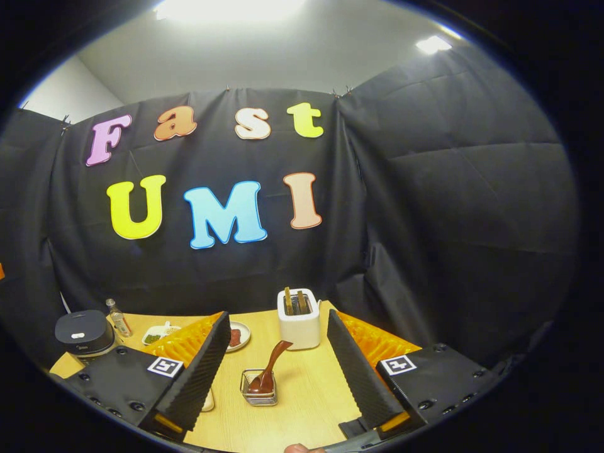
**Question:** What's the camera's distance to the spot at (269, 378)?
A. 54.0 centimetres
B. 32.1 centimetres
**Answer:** B.

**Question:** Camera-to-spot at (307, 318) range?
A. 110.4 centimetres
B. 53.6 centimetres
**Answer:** B.

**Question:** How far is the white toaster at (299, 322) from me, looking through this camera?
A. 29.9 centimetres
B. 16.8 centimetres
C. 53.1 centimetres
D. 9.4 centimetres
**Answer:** C.

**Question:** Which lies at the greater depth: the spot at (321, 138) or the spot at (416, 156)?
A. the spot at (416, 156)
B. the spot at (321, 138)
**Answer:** B.

